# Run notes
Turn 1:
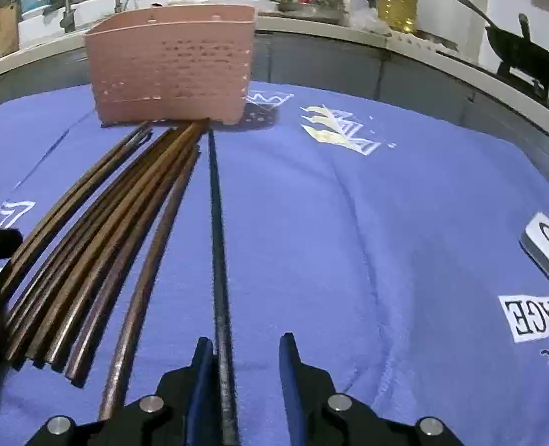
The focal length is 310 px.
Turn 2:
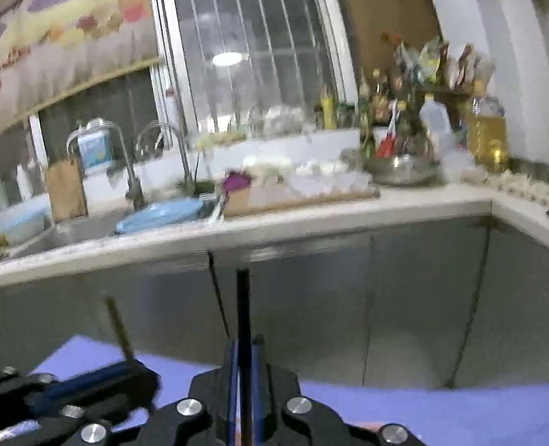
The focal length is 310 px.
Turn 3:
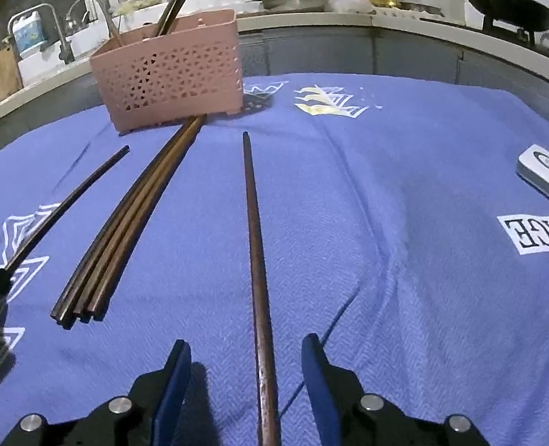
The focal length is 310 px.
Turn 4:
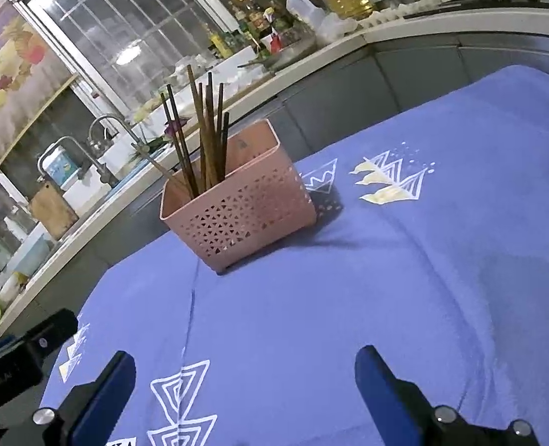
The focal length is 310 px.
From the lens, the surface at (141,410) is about 0.265 m away.
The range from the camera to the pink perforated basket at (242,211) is 0.341 m.
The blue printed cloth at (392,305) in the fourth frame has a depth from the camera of 0.225 m.
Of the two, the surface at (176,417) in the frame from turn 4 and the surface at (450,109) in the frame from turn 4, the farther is the surface at (450,109) in the frame from turn 4.
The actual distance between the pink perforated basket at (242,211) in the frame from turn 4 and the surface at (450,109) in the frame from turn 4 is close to 0.364 m.
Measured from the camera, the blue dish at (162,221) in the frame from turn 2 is 0.784 m away.
